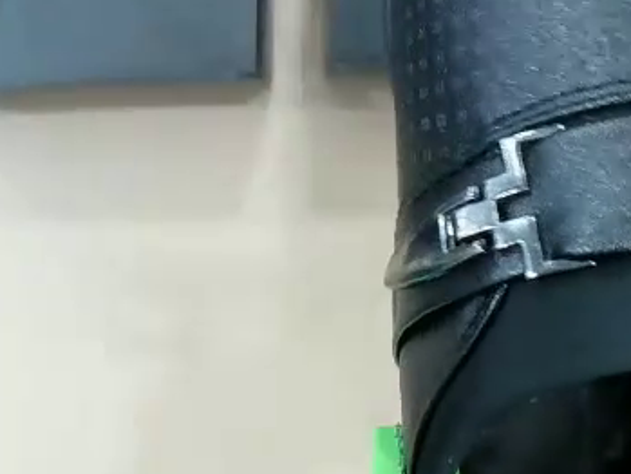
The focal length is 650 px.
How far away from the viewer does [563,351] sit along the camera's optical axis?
86mm

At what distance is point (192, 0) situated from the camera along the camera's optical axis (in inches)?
12.47

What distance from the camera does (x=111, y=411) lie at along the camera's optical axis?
372 mm

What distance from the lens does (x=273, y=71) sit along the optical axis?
1.259ft

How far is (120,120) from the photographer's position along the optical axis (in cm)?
38.6

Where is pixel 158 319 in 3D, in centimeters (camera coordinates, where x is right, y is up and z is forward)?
(-9.3, -4.7, 37.5)

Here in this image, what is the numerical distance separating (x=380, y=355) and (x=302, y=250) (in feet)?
0.245

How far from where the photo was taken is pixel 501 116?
0.094 m

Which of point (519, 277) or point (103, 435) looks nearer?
point (519, 277)

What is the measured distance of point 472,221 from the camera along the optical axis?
0.306 feet

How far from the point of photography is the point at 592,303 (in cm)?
8.4

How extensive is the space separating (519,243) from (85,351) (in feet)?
1.115

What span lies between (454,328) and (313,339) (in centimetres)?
27.7

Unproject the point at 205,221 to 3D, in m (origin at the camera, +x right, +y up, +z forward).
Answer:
(-0.065, 0.010, 0.378)

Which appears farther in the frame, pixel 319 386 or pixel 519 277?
pixel 319 386

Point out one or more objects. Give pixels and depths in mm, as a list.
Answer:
- shoe [612,176]: 84 mm

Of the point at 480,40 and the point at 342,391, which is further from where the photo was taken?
the point at 342,391

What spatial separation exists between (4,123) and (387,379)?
293 mm
